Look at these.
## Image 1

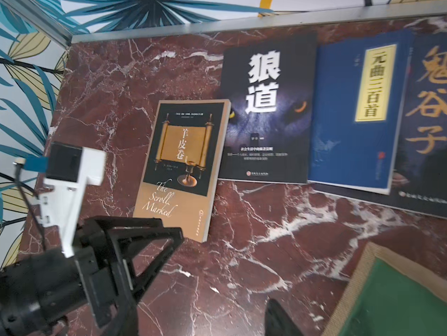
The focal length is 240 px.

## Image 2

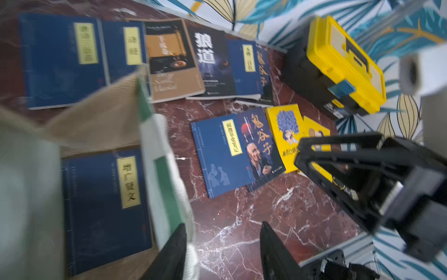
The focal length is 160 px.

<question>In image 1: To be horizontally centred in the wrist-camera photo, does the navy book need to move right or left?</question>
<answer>Left.</answer>
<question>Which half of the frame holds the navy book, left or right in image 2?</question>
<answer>Left.</answer>
